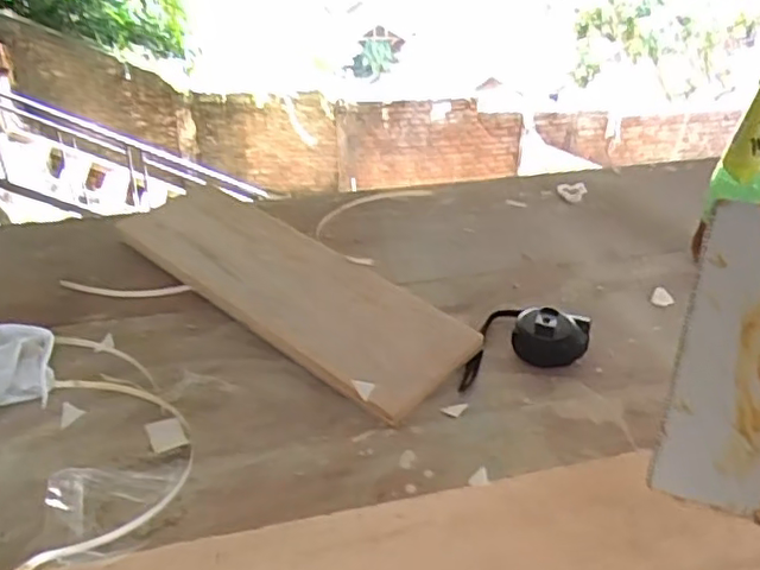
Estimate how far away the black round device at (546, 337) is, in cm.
66.5
